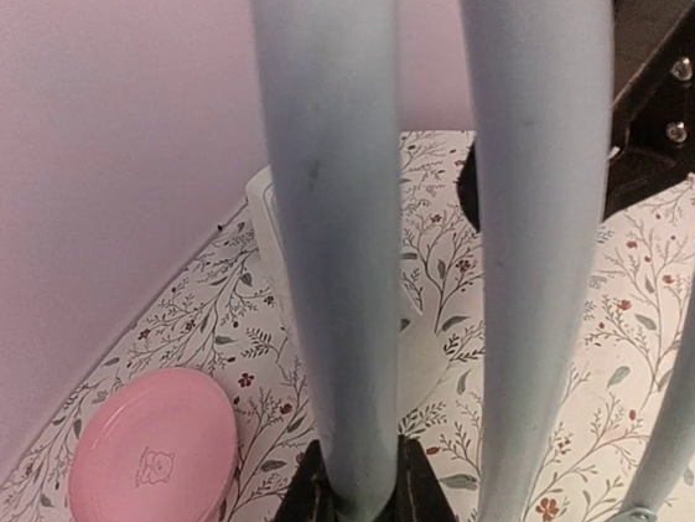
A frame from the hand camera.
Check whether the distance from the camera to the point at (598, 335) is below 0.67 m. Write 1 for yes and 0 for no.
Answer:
1
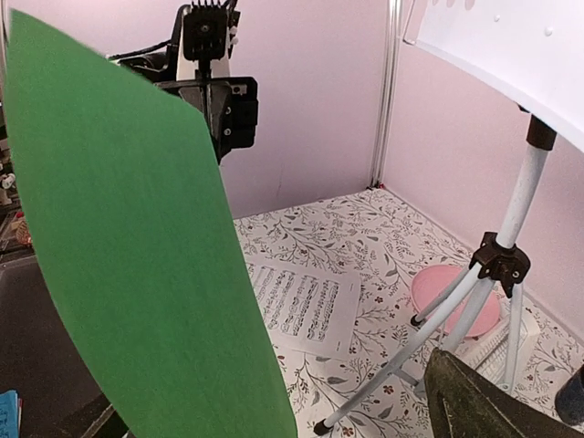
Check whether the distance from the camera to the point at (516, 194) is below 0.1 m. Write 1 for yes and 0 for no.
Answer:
0
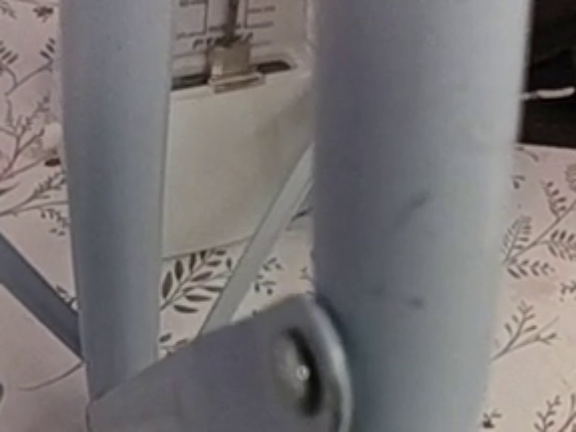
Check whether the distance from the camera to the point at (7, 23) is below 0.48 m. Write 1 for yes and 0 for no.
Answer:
1
